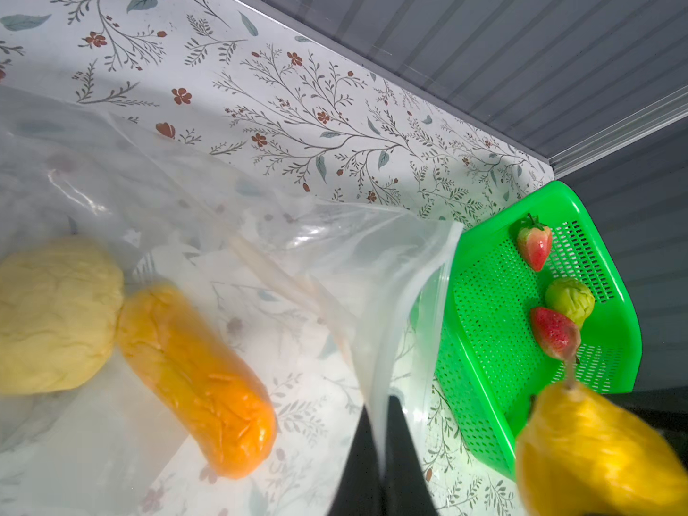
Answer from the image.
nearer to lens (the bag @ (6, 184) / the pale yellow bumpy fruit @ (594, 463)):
the pale yellow bumpy fruit
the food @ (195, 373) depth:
0.172 meters
